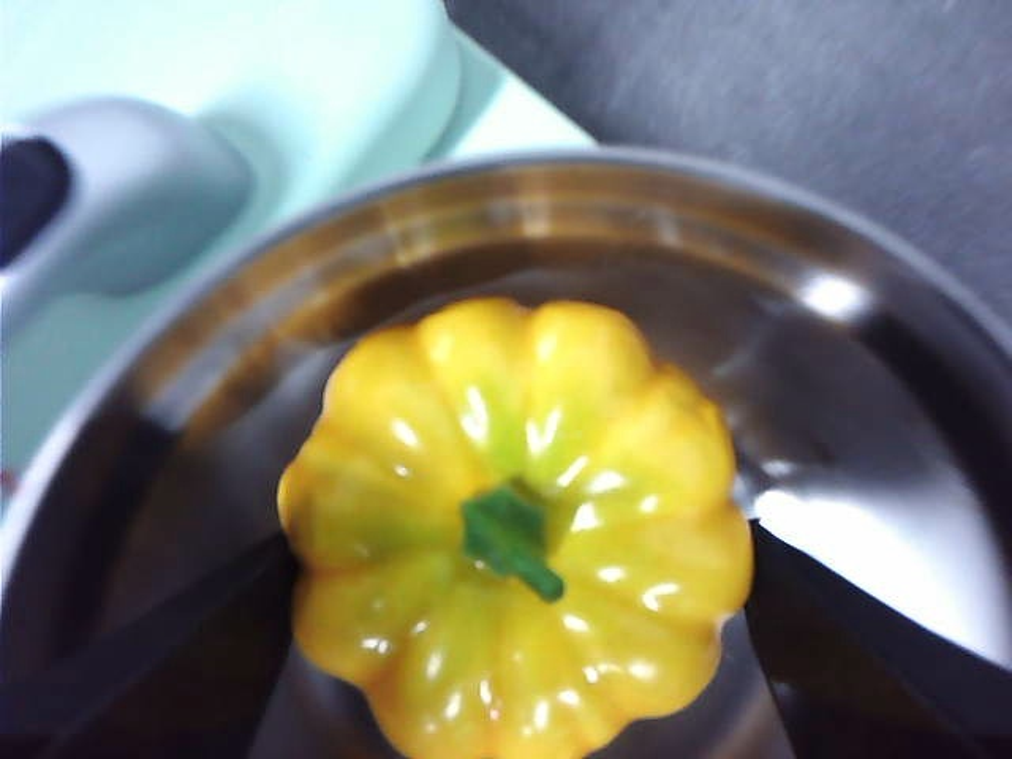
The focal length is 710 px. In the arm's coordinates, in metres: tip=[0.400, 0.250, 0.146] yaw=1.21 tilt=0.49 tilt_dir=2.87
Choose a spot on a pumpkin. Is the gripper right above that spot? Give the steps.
Pumpkin: at (516, 528)
Where the gripper would land: (524, 548)
Error right in the picture ≈ 0.000 m
Error up in the picture ≈ 0.005 m
Picture right, in the arm's axes = (cos(yaw), sin(yaw)) = (cos(1.21), sin(1.21)) = (0.353, 0.936)
Picture up, in the arm's axes = (-sin(yaw), cos(yaw)) = (-0.936, 0.353)
Move = error right * picture right + error up * picture up = 0.000 * (0.353, 0.936) + 0.005 * (-0.936, 0.353) = (-0.005, 0.002) m
Target = tip + move = (0.400, 0.250) + (-0.005, 0.002) = (0.395, 0.252) m
Length of the move = sqrt((-0.005)^2 + 0.002^2) = 0.005 m
Lined up (within 0.02 m)? 0.005 < 0.02, so yes
